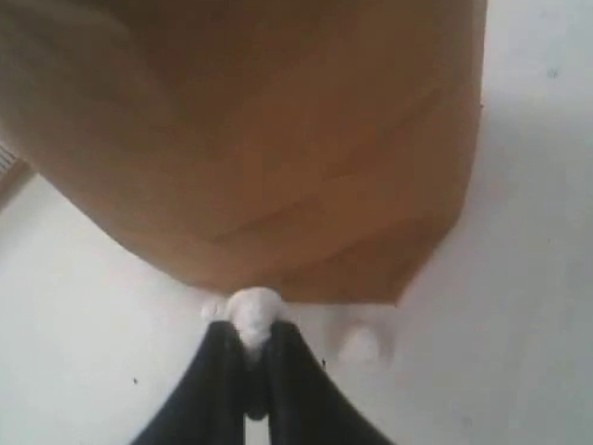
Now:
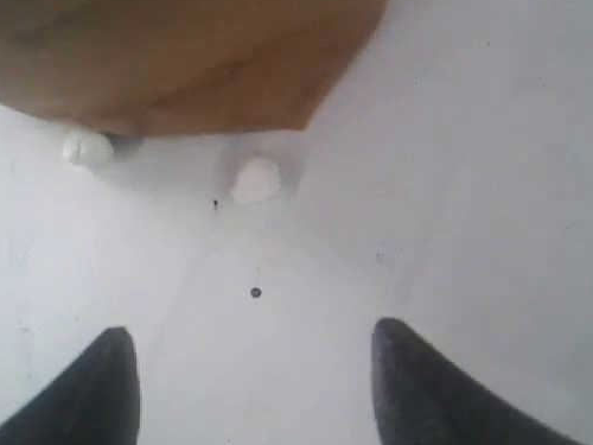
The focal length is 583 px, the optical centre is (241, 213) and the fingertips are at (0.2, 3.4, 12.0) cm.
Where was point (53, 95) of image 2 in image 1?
[211, 271]
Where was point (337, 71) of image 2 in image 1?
[423, 258]
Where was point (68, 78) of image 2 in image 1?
[231, 261]
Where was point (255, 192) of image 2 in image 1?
[359, 356]
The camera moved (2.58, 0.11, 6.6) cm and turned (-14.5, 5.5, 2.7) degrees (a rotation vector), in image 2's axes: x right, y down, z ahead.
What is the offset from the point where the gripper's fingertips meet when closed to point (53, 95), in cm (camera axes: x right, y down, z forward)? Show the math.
In image 1: (211, 271)
Lens distortion: small
With the camera's turn undone = (211, 271) rotated by (14.5, -5.5, -2.7) degrees = (153, 125)
Parallax in x = 153 - 53 = 100 px
Pixels from centre = 153 - 241 = -88 px
Depth = (focal length × move right - pixels from centre × move ahead) / parallax = (583 × 2.58 - (-88) × 6.6) / 100 = (1504.14 - (-580.8)) / 100 = 2084.94 / 100 = 20.8 cm
Right of the camera = (x - centre x) × depth / focal length = (53 - 241) × 20.8 / 583 = -6.7 cm
Down from the camera = (y - centre y) × depth / focal length = (95 - 213) × 20.8 / 583 = -4.2 cm
Offset = (right, down, depth) - fingertips = (-6.7, -4.2, 20.8) - (0.2, 3.4, 12.0) = (-6.9, -7.6, 8.8) cm
Between the fingers? no
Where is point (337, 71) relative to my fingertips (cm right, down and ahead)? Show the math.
In image 1: (423, 258)
Lens distortion: small
With the camera's turn undone = (423, 258) rotated by (14.5, -5.5, -2.7) degrees = (363, 103)
Parallax in y = 103 - 71 = 32 px
Pixels from centre = 103 - 213 = -110 px
Depth = (focal length × move down - pixels from centre × move ahead) / parallax = (583 × 0.11 - (-110) × 6.6) / 32 = (64.13 - (-726)) / 32 = 790.13 / 32 = 24.7 cm
Right of the camera = (x - centre x) × depth / focal length = (337 - 241) × 24.7 / 583 = 4.1 cm
Down from the camera = (y - centre y) × depth / focal length = (71 - 213) × 24.7 / 583 = -6.0 cm
Offset = (right, down, depth) - fingertips = (4.1, -6.0, 24.7) - (0.2, 3.4, 12.0) = (3.9, -9.4, 12.7) cm
Between the fingers? no
